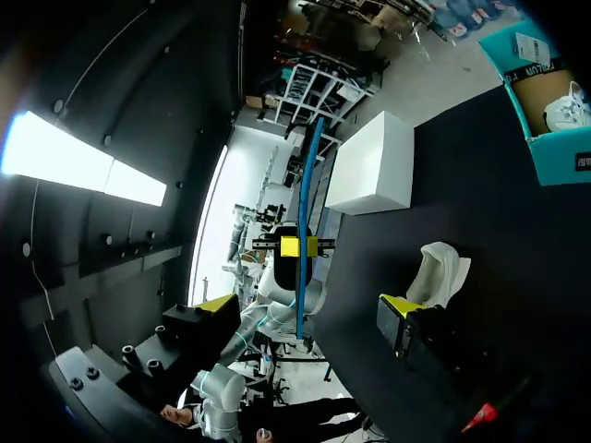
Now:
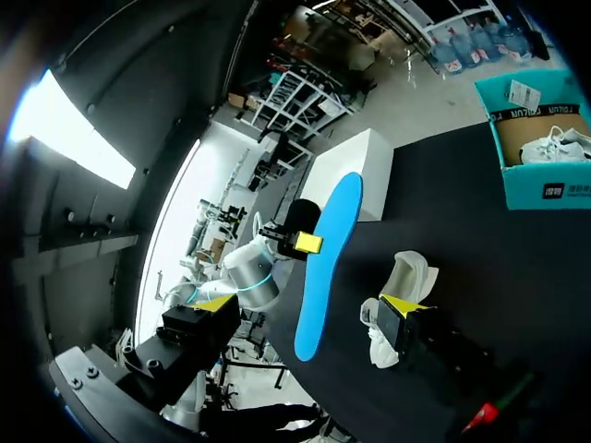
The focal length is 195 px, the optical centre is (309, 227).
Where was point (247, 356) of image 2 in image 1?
[297, 351]
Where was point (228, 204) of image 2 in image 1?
[266, 203]
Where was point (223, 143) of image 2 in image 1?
[251, 145]
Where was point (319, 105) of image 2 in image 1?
[338, 92]
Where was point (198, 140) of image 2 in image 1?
[225, 147]
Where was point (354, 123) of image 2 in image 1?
[376, 104]
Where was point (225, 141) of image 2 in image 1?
[253, 143]
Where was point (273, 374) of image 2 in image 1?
[324, 367]
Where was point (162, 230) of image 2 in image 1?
[203, 238]
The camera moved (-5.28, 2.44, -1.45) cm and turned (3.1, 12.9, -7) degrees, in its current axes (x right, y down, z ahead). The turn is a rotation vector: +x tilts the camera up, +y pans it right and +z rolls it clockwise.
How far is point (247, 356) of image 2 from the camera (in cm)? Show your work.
In image 1: (297, 351)
Lens distortion: too large to triangulate
Estimated depth ≈ 278.7 cm
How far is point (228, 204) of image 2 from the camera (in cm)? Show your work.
In image 1: (266, 203)
Lens distortion: small
Corrected for the turn = (266, 203) rotated by (-3.1, -12.9, 7) degrees = (220, 204)
Parallax in x = 220 - 228 = -8 px, too small to triangulate
Estimated depth ≈ 409.2 cm
